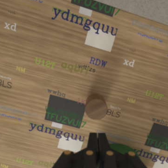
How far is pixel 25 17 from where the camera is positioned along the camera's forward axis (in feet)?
0.674

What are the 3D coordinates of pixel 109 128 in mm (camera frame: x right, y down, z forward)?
(42, 74, 225)

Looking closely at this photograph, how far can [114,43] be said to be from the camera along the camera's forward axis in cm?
20.5

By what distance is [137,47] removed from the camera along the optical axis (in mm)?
204

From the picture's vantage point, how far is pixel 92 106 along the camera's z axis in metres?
0.187

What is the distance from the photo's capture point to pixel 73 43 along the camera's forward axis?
0.207 m

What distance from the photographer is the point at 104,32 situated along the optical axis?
8.00 inches

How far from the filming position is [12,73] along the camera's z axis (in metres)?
0.218

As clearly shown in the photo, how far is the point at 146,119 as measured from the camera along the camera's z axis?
220mm

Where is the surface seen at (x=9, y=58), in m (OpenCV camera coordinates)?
(-0.108, -0.037, 0.215)

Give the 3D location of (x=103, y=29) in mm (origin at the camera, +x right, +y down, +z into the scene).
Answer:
(29, -76, 203)

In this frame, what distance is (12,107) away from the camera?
226 mm
